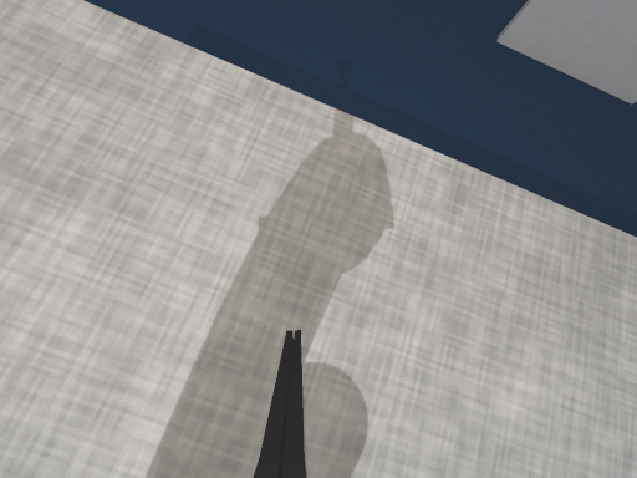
the 3d offset from hand to the surface at (27, 26) in hand frame
Give it in m. left: 0.214 metres, up: 0.181 metres, forward: 0.154 metres
What move in the gripper's own frame would carry the fingertips to the surface at (95, 201), in m? left: 0.146 metres, up: 0.053 metres, forward: 0.090 metres
What's the left-right separation from the fingertips to the surface at (540, 427), in m? right: 0.183 metres
